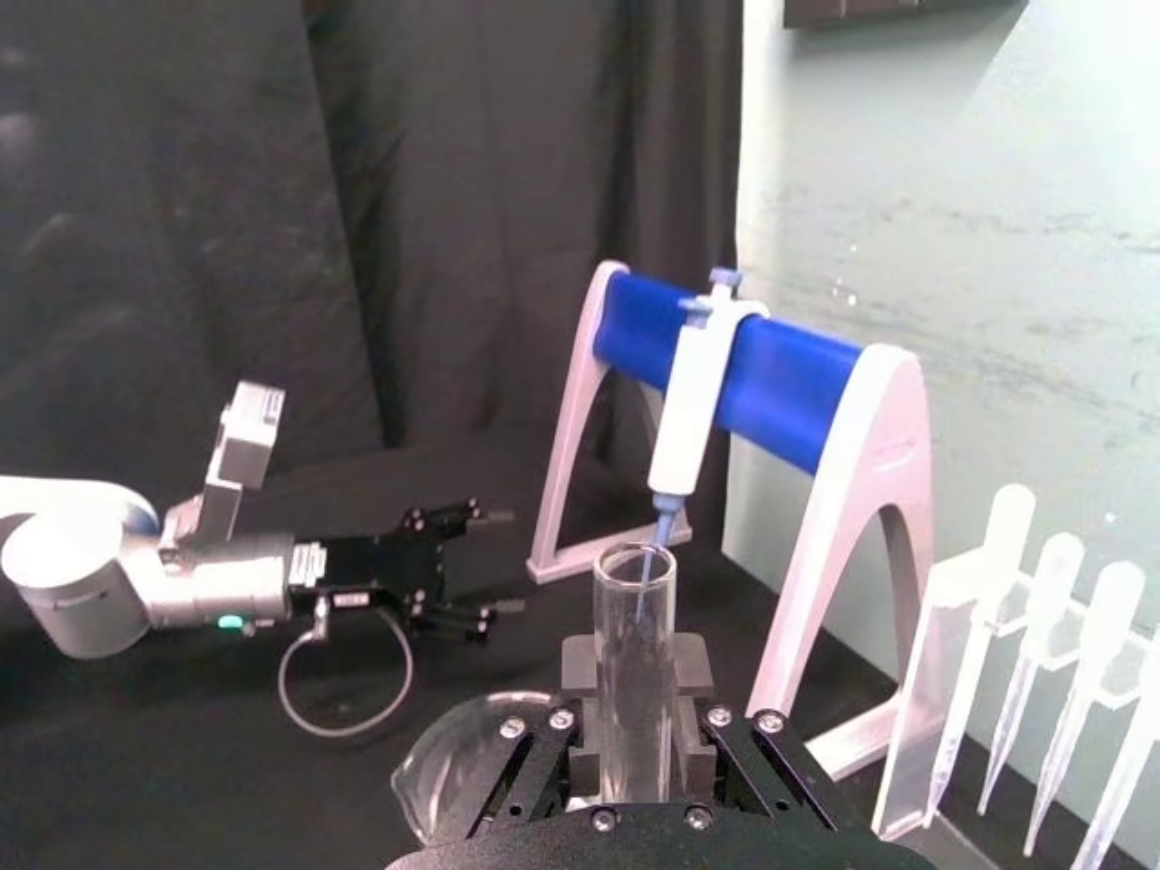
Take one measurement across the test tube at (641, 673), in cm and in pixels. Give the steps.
Real size ≈ 1.5 cm
Endpoints: (597, 673), (673, 673)
Apparent size = 673 - 597 = 76 px
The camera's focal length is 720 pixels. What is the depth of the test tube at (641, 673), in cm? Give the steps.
Depth = focal length × real size / apparent size = 720 × 1.5 / 76 = 14.2 cm
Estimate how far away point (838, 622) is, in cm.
99.0
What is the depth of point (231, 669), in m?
0.541
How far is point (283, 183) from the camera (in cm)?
72.8
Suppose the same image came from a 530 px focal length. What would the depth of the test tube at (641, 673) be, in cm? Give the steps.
Depth = focal length × real size / apparent size = 530 × 1.5 / 76 = 10.5 cm
